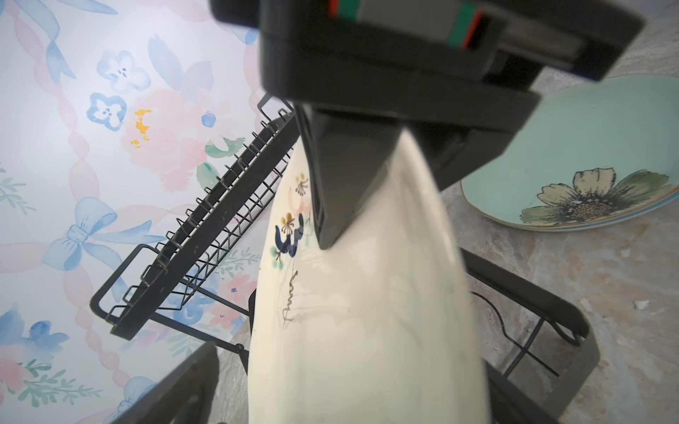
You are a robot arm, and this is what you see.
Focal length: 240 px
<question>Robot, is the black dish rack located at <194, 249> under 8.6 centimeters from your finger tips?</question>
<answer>Nope.</answer>
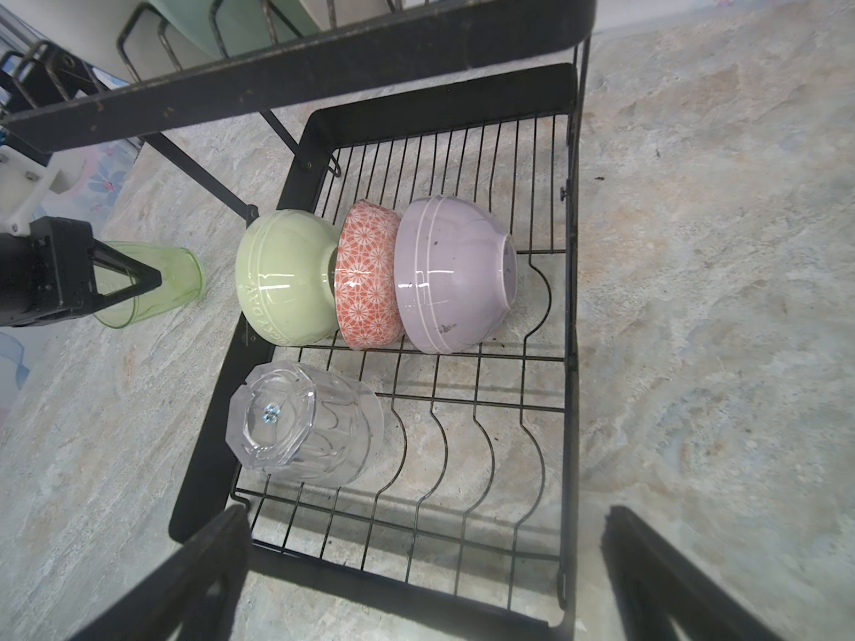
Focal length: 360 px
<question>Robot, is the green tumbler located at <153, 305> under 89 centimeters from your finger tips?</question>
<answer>Yep.</answer>
